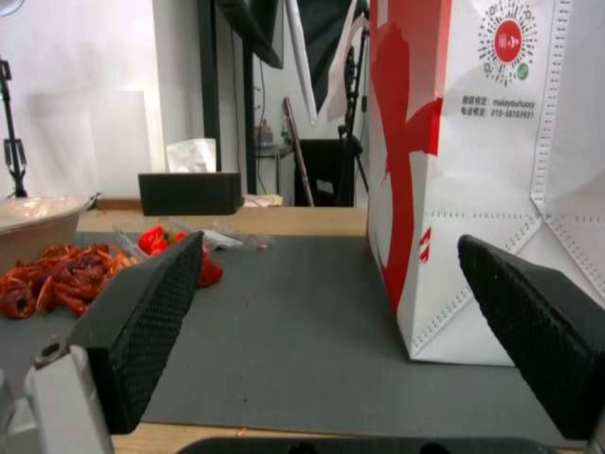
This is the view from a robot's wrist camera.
Out of the bag @ (x=504, y=157) and the spot at pixel (x=368, y=329), the one further from the camera is the spot at pixel (x=368, y=329).
Out of the spot at pixel (x=124, y=185) and the spot at pixel (x=459, y=369), the one further from the camera is the spot at pixel (x=124, y=185).
Out of the spot at pixel (x=35, y=209) and the spot at pixel (x=527, y=238), the one further from the camera is the spot at pixel (x=35, y=209).
Out of the spot at pixel (x=505, y=164) and the spot at pixel (x=119, y=67), the one further from the camera is the spot at pixel (x=119, y=67).
The distance of the bag @ (x=504, y=157) from the spot at pixel (x=35, y=209) is about 69.7 cm.
